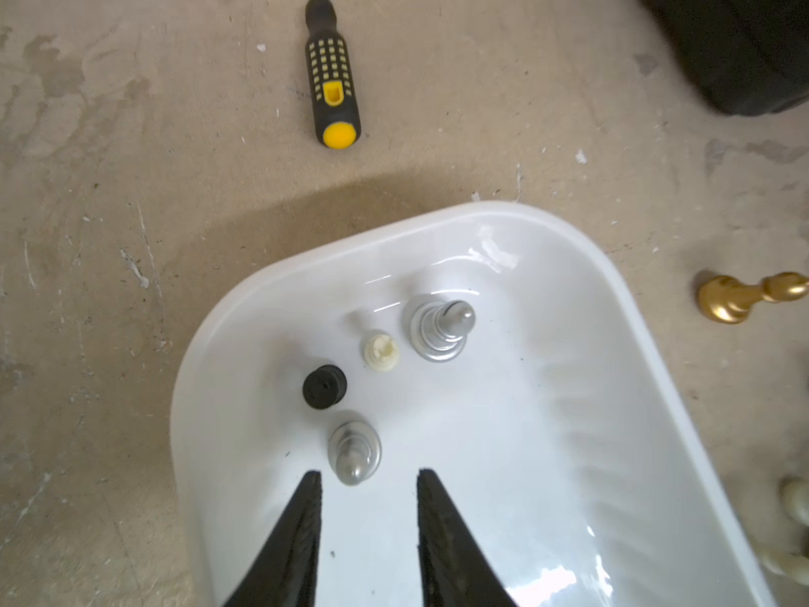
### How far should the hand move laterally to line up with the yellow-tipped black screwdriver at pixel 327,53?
My estimate is 2.5 cm left.

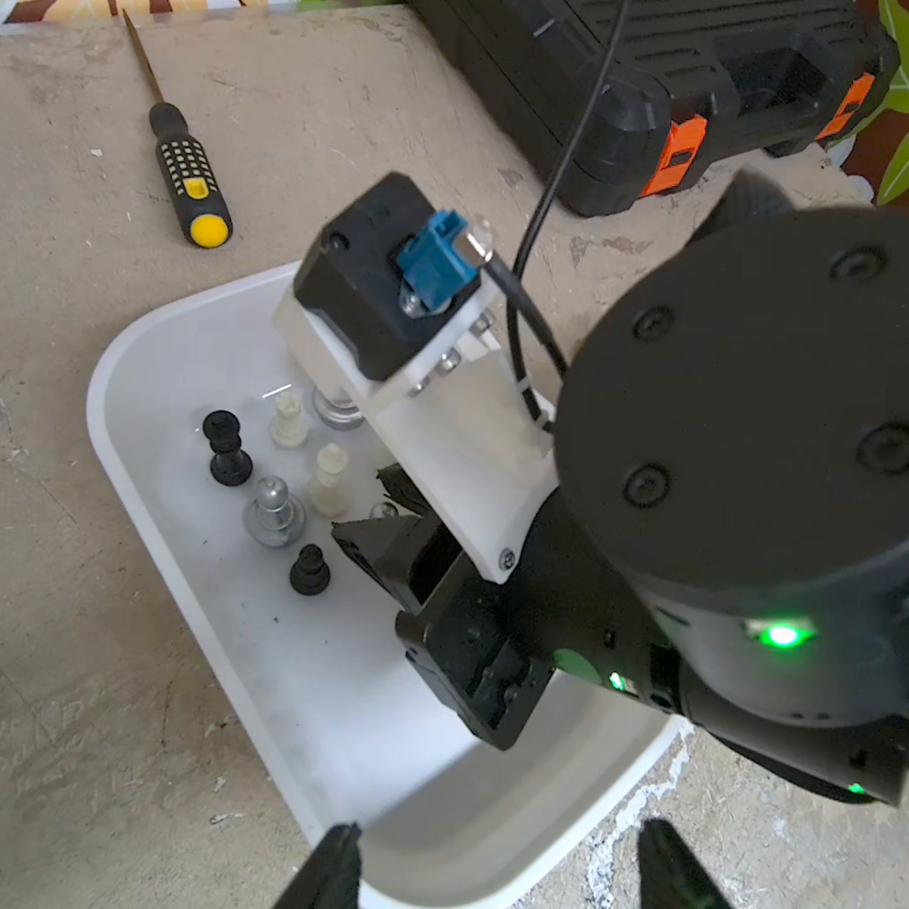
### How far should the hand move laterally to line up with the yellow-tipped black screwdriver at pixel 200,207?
My estimate is 15.8 cm left.

